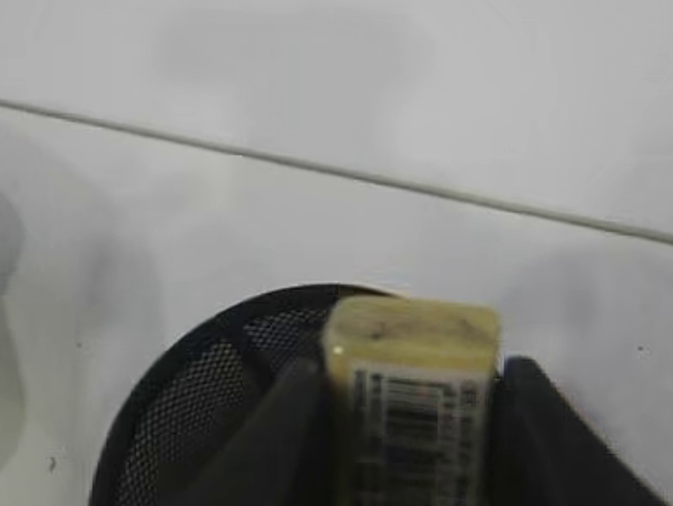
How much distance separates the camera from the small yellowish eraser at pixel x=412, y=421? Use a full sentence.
Relative to the camera, the small yellowish eraser at pixel x=412, y=421 sits at a depth of 0.110 m.
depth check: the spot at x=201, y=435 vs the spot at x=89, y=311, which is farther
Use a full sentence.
Measured from the camera, the farther of the spot at x=201, y=435 and the spot at x=89, y=311 is the spot at x=89, y=311.
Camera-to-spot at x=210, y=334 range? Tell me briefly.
The spot at x=210, y=334 is at a depth of 0.176 m.
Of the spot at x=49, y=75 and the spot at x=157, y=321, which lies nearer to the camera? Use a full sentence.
In this photo, of the spot at x=49, y=75 and the spot at x=157, y=321, the one closer to the camera is the spot at x=157, y=321.
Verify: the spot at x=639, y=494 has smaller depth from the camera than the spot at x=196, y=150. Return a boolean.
true
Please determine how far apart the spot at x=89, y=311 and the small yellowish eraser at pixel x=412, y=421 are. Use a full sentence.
A string stretched from the spot at x=89, y=311 to the small yellowish eraser at pixel x=412, y=421 would measure 0.204 m.
